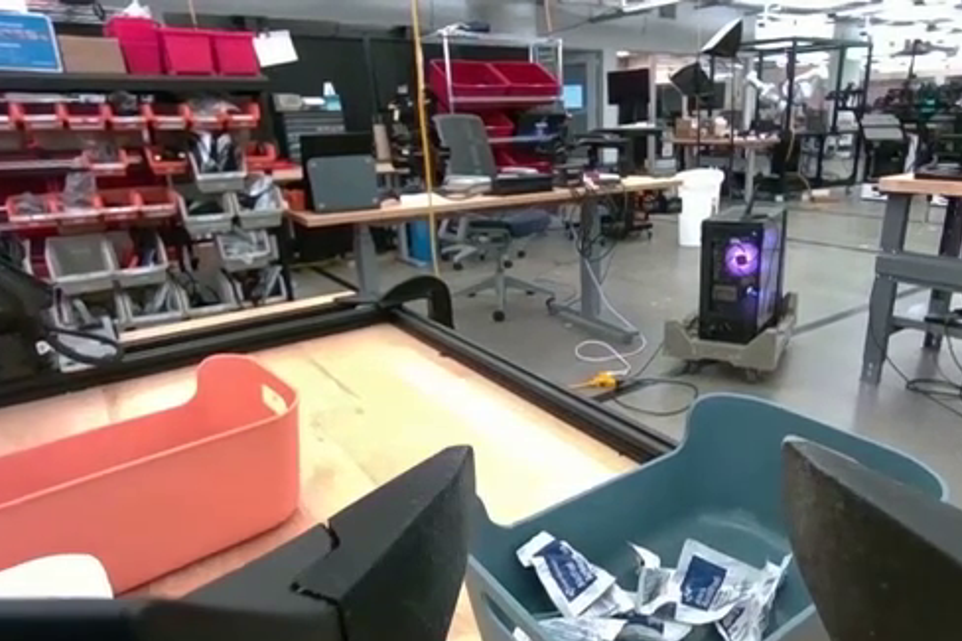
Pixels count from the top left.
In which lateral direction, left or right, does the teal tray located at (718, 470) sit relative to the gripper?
Right.

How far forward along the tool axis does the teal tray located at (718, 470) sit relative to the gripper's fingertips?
9.4in.

